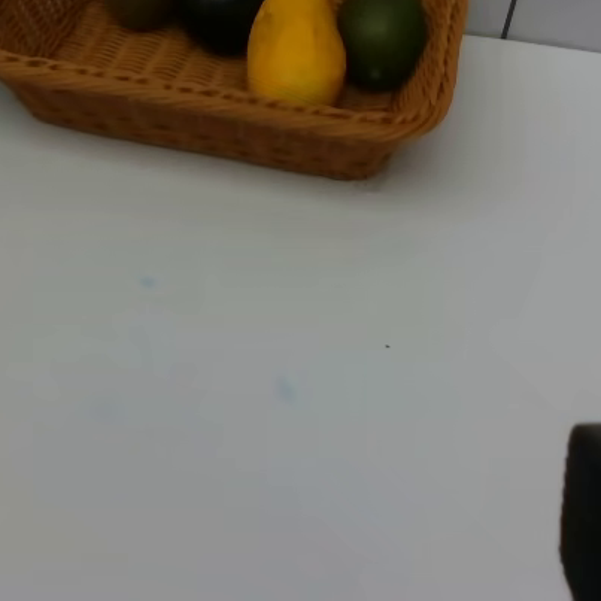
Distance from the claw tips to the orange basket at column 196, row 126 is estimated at 44.5 centimeters.
